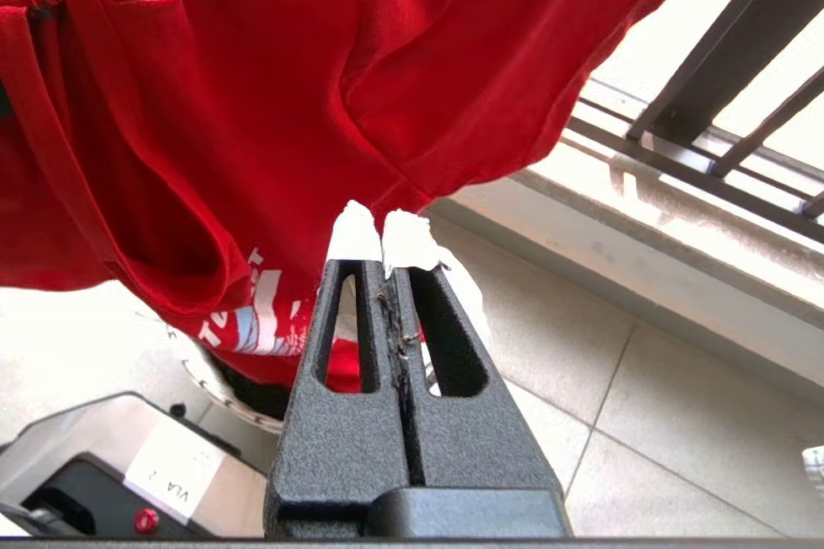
Query: Any idea how wide the white label located at (178, 461) is, in centimeters? Tell me briefly.
Result: 10.4 cm
Query: What depth does the camera see the white label located at (178, 461) at, in centimeters? Answer in a sentence.
Result: Its depth is about 71.7 cm.
